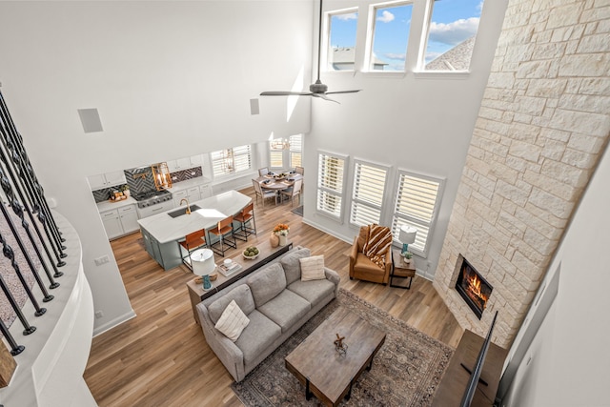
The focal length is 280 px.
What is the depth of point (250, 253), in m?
5.781
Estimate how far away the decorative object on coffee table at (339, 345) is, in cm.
415.6
